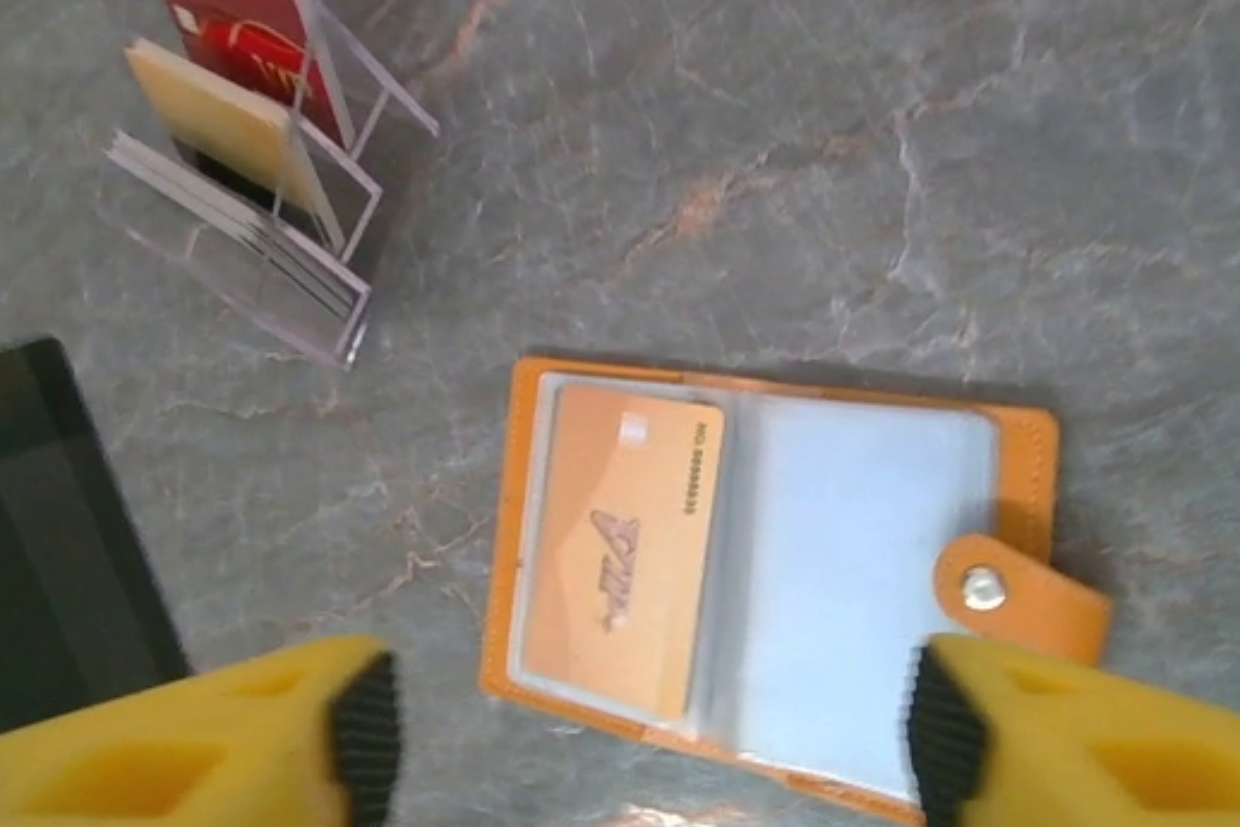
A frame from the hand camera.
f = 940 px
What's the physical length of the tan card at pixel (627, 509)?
8.5 cm.
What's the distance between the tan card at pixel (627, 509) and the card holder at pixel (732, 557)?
3.4 cm.
